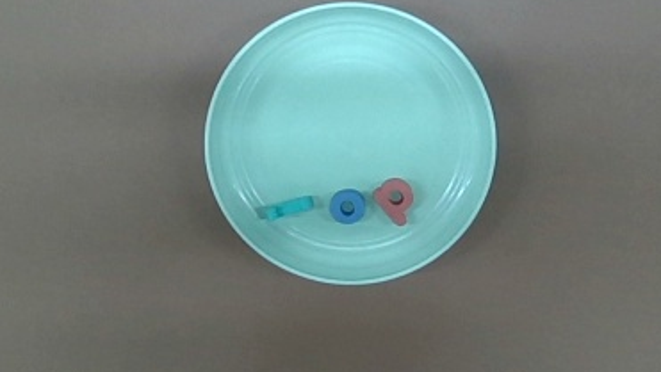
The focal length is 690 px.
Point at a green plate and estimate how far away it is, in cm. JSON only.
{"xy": [350, 95], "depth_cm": 48.2}
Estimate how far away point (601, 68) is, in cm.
47.7
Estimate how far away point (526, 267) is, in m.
0.51
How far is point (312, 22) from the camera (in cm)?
45.9
